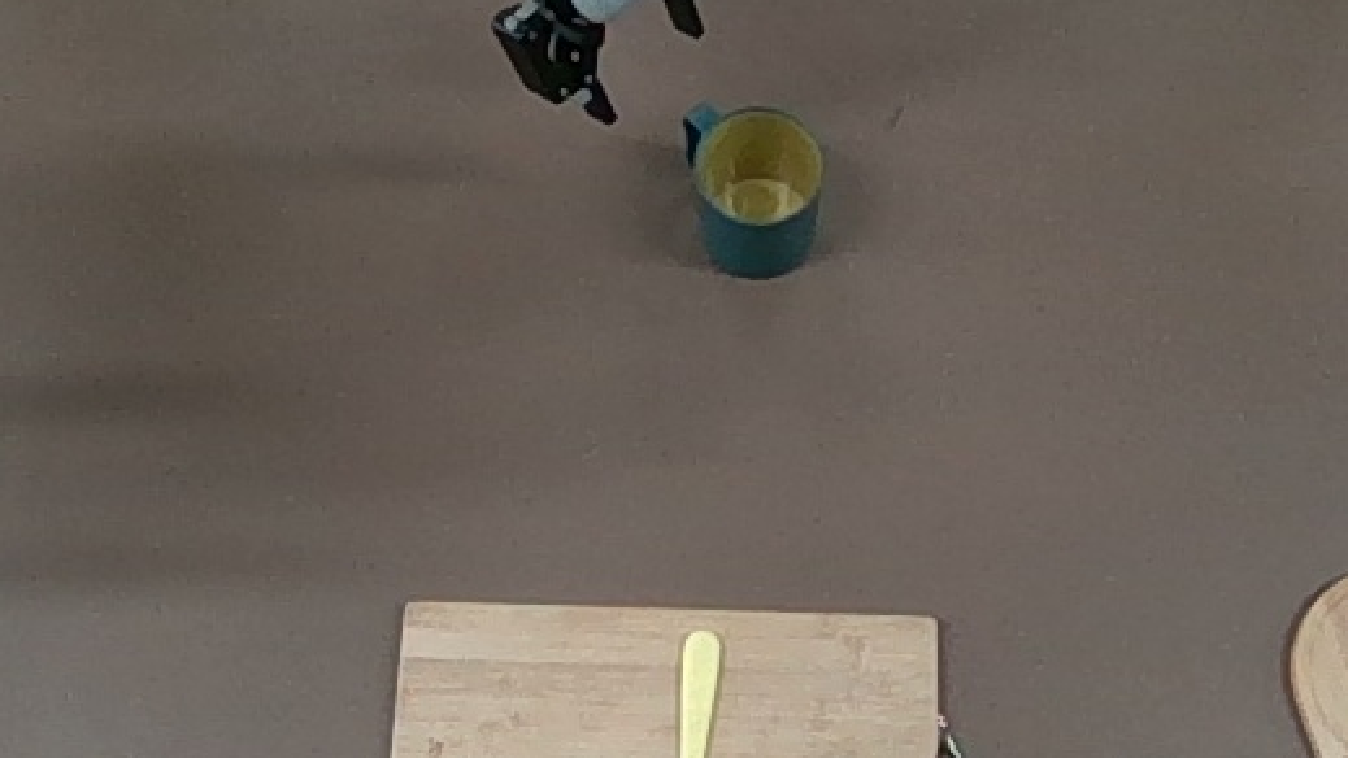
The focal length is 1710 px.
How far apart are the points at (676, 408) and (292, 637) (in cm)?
28.4
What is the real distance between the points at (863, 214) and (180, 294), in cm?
46.7
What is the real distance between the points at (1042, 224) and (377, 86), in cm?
47.4
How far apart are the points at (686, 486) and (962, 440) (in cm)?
18.1
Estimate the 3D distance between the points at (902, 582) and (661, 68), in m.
0.399
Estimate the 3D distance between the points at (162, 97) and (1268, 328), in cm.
77.9
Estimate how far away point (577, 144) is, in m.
1.189
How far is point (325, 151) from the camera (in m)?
1.197
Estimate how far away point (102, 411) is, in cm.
113.1
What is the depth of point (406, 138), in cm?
119.8
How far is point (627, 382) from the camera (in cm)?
112.9
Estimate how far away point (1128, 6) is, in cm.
122.6
